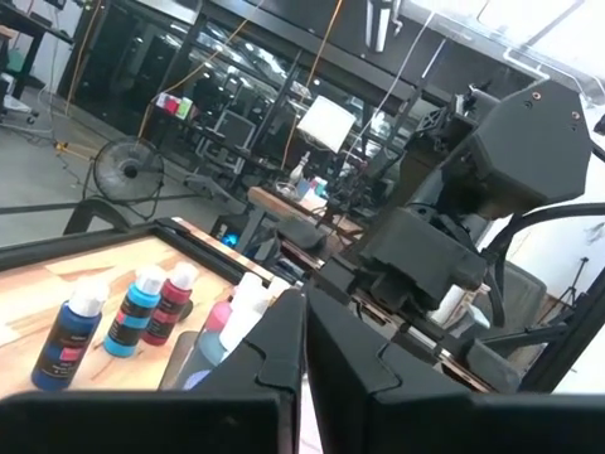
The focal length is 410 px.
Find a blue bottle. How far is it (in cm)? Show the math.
Position in the image: (141, 298)
Edges: (114, 354), (158, 266)
Apparent span = √((158 - 114)² + (354 - 266)²) = 98 px
Actual span ≈ 10.2 cm
Depth = focal length × actual span / apparent span = 410 × 10.2 / 98 = 42.7 cm
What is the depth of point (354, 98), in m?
3.680
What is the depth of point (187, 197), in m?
3.782
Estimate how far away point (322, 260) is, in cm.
28.7
